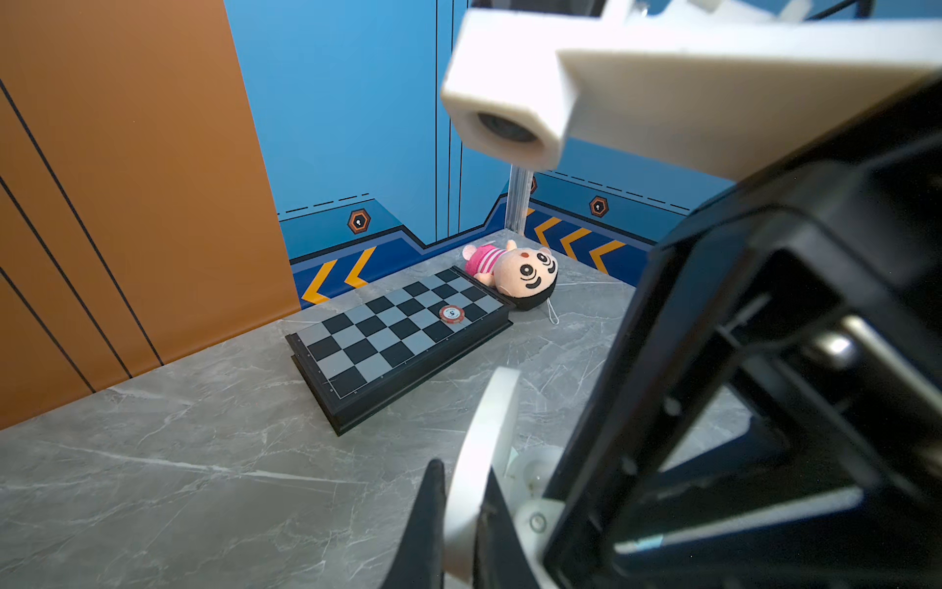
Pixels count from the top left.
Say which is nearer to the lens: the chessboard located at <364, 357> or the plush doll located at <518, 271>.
the chessboard
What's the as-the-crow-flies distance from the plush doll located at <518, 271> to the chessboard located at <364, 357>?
281 mm
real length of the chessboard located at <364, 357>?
313 mm
